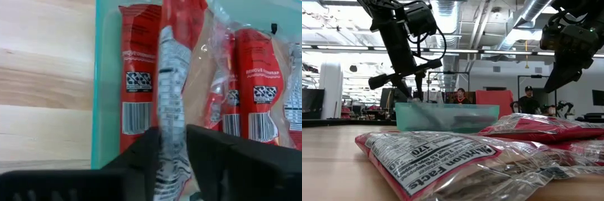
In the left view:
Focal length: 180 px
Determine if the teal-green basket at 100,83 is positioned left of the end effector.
yes
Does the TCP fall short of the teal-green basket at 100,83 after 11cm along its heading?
no
